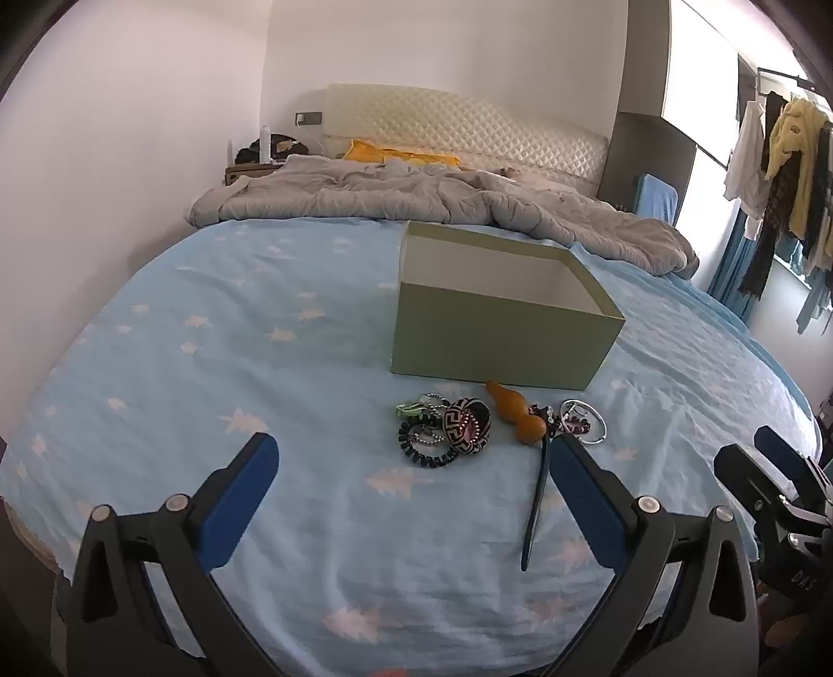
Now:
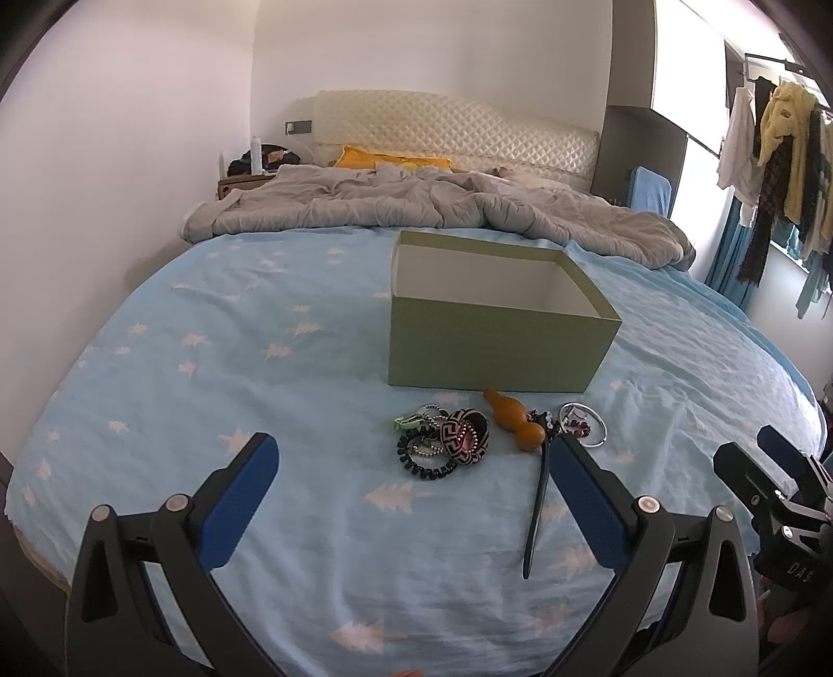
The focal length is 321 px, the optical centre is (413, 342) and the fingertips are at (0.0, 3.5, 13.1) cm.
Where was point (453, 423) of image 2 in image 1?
[455, 411]
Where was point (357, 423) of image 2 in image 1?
[360, 408]
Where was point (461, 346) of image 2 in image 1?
[466, 336]
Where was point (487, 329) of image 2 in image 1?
[493, 320]
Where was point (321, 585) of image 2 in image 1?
[317, 568]
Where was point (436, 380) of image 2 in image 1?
[438, 370]
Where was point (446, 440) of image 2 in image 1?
[449, 428]
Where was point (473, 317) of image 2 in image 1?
[480, 307]
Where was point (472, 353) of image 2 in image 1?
[477, 344]
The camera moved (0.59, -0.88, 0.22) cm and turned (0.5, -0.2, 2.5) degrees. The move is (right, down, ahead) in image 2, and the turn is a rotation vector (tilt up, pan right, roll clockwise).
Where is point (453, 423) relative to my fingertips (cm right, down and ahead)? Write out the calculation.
In image 1: (455, 411)
Lens distortion: small
With the camera's turn undone = (455, 411) rotated by (-0.5, 0.2, -2.5) degrees = (459, 412)
Parallax in y = 412 - 423 = -11 px
Pixels from centre = 412 - 342 = 70 px
Depth = (focal length * move down - pixels from centre * move ahead) / parallax = (321 * (-0.88) - 70 * 0.22) / (-11) = (-282.48 - 15.4) / (-11) = -297.88 / (-11) = 27.1 cm
Right of the camera = (x - centre x) * depth / focal length = (453 - 413) * 27.1 / 321 = 3.4 cm
Down from the camera = (y - centre y) * depth / focal length = (423 - 342) * 27.1 / 321 = 6.8 cm
From the fingertips = (right, down, depth) - fingertips = (3.4, 6.8, 27.1) - (0.0, 3.5, 13.1) = (3.4, 3.3, 14.0) cm
Is that point where the fingertips would close? no
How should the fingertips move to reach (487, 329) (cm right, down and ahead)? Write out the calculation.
In image 1: (493, 320)
Lens distortion: small
With the camera's turn undone = (493, 320) rotated by (-0.5, 0.2, -2.5) degrees = (493, 319)
Parallax in y = 319 - 329 = -10 px
Pixels from centre = 319 - 342 = -23 px
Depth = (focal length * move down - pixels from centre * move ahead) / parallax = (321 * (-0.88) - (-23) * 0.22) / (-10) = (-282.48 - (-5.06)) / (-10) = -277.42 / (-10) = 27.7 cm
Right of the camera = (x - centre x) * depth / focal length = (487 - 413) * 27.7 / 321 = 6.4 cm
Down from the camera = (y - centre y) * depth / focal length = (329 - 342) * 27.7 / 321 = -1.1 cm
From the fingertips = (right, down, depth) - fingertips = (6.4, -1.1, 27.7) - (0.0, 3.5, 13.1) = (6.4, -4.6, 14.6) cm
Is that point where the fingertips would close? no
